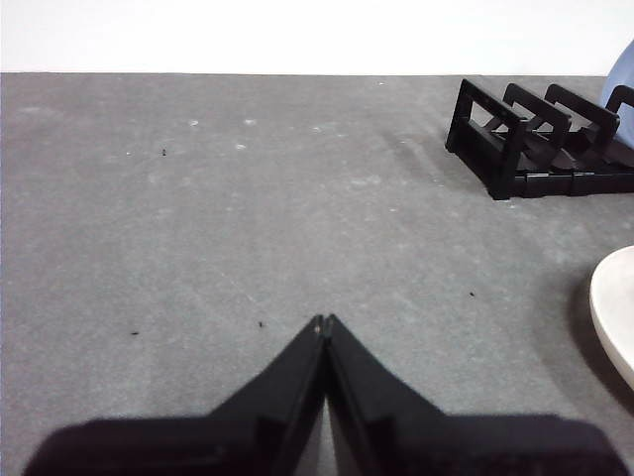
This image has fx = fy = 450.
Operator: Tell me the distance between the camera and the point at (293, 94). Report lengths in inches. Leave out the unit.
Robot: 24.7
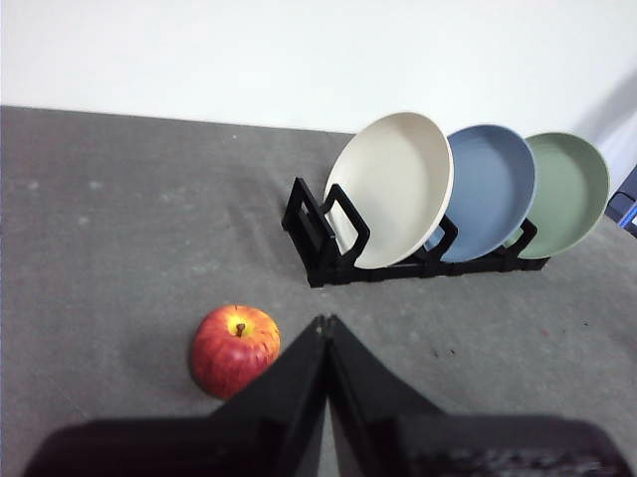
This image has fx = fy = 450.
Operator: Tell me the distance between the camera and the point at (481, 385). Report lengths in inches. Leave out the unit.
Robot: 19.0
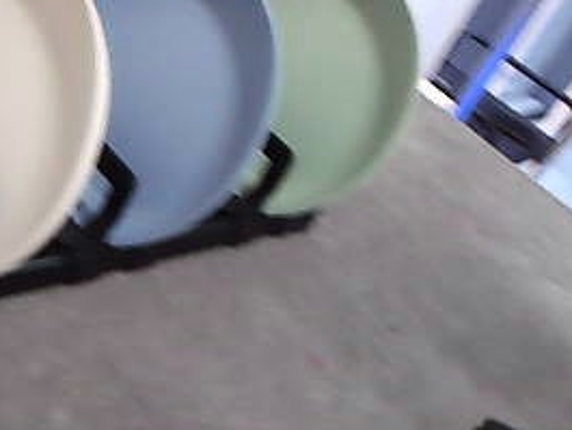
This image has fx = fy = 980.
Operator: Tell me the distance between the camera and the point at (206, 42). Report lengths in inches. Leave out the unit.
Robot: 24.9
